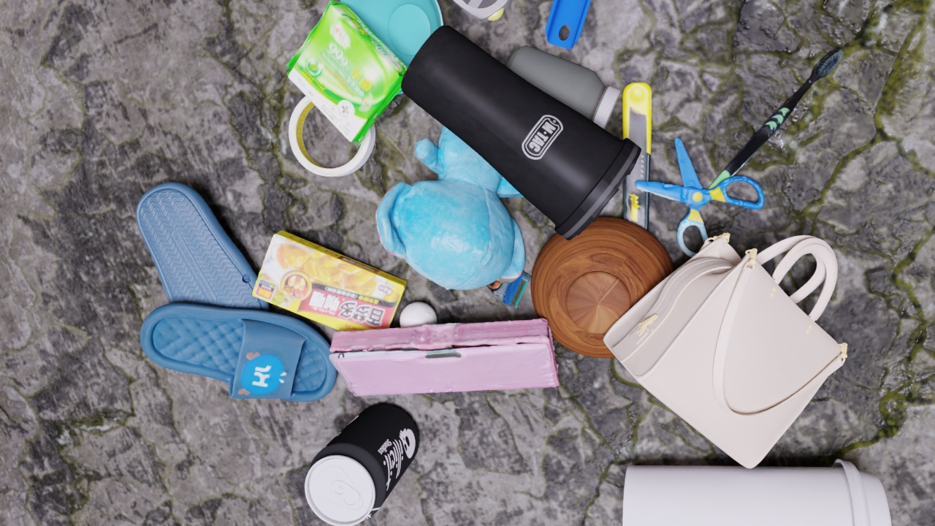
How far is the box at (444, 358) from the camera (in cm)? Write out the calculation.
Edge pixels: (331, 362), (554, 351)
Real span ≈ 23.4 cm
Span in the image = √((554 − 331)² + (362 − 351)²) = 223 px
Focal length ≈ 670 px
Distance = focal length × real span ÷ span in the image = 670 × 23.4 ÷ 223 = 70.3 cm
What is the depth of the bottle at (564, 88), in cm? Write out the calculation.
Edge pixels: (515, 50), (612, 110)
Real span ≈ 11.2 cm
Span in the image = √((612 − 515)² + (110 − 50)²) = 114 px
Distance = focal length × real span ÷ span in the image = 670 × 11.2 ÷ 114 = 65.8 cm
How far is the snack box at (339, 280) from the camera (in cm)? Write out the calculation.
Edge pixels: (263, 262), (395, 315)
Real span ≈ 15.5 cm
Span in the image = √((395 − 263)² + (315 − 262)²) = 142 px
Distance = focal length × real span ÷ span in the image = 670 × 15.5 ÷ 142 = 73.1 cm
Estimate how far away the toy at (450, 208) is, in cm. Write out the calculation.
Edge pixels: (394, 185), (521, 274)
Real span ≈ 15.4 cm
Span in the image = √((521 − 394)² + (274 − 185)²) = 155 px
Distance = focal length × real span ÷ span in the image = 670 × 15.4 ÷ 155 = 66.6 cm
